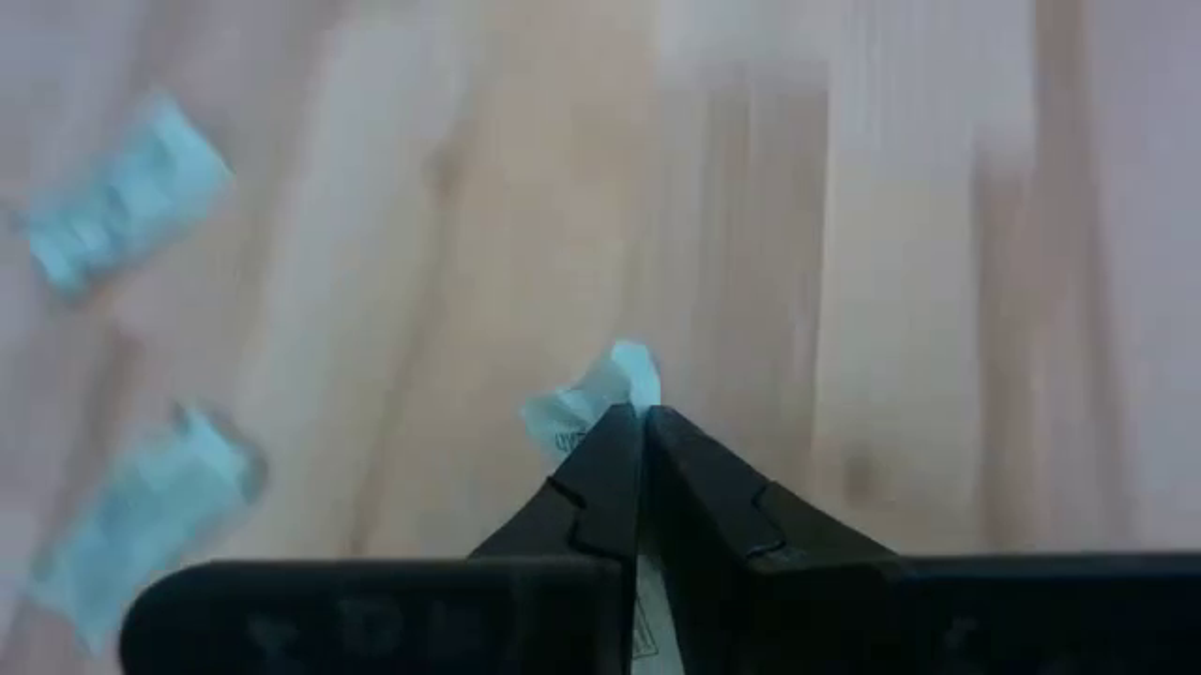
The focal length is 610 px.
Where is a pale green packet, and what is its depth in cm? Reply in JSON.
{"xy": [190, 477], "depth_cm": 13.8}
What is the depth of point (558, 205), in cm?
14.5
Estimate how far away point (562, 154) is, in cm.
14.8
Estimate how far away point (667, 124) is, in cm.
14.6
